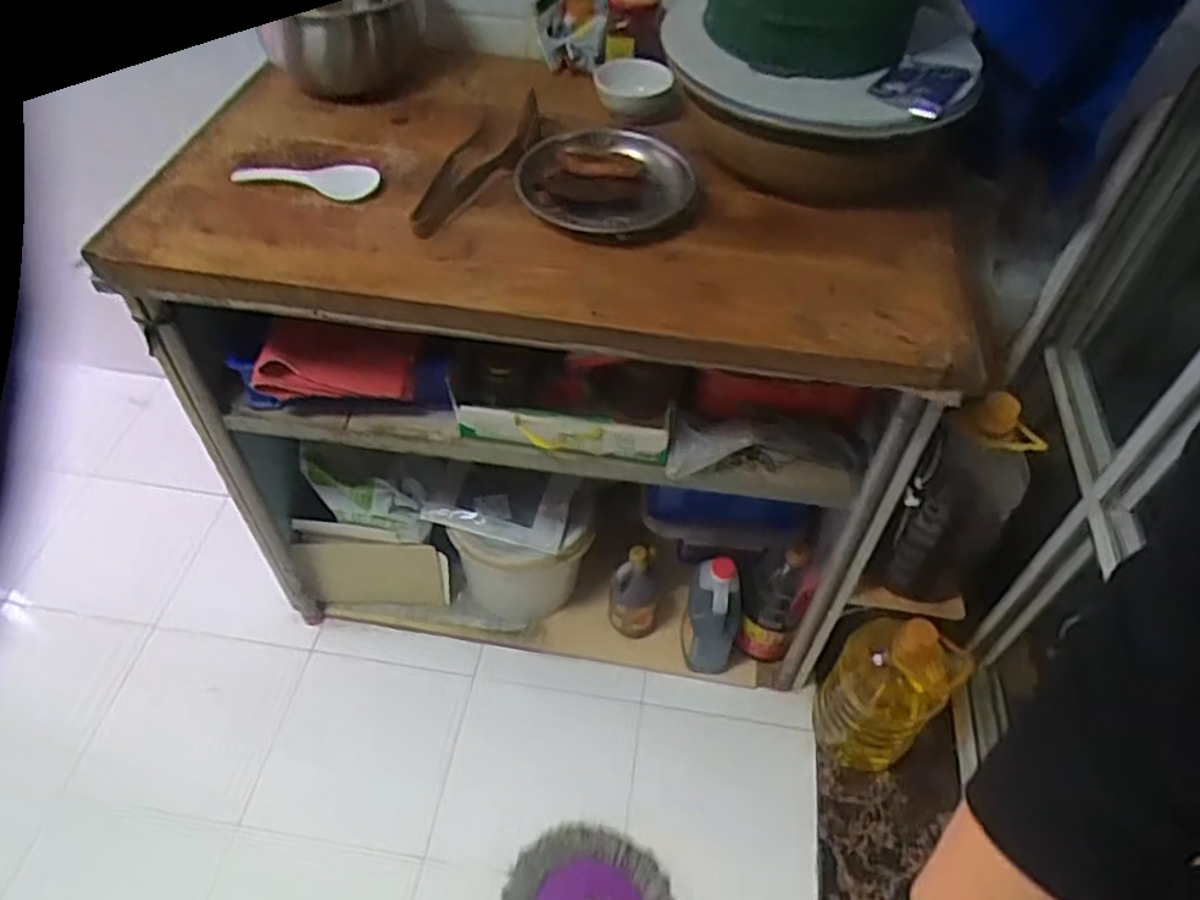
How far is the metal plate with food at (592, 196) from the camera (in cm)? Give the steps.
Edge pixels: (513, 170), (697, 191)
True span ≈ 21.0 cm
Span in pixels = √((697 - 513)² + (191 - 170)²) = 185 px
Focal length ≈ 810 px
Distance from the camera = focal length × true span / span in pixels = 810 × 21.0 / 185 = 91.9 cm
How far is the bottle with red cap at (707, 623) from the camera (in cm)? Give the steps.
Edge pixels: (724, 556), (701, 674)
True span ≈ 20.1 cm
Span in pixels = √((724 - 701)² + (674 - 556)²) = 120 px
Distance from the camera = focal length × true span / span in pixels = 810 × 20.1 / 120 = 135.7 cm
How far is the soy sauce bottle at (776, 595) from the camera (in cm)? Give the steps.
Edge pixels: (786, 547), (772, 663)
True span ≈ 19.6 cm
Span in pixels = √((786 - 772)² + (663 - 547)²) = 117 px
Distance from the camera = focal length × true span / span in pixels = 810 × 19.6 / 117 = 135.7 cm
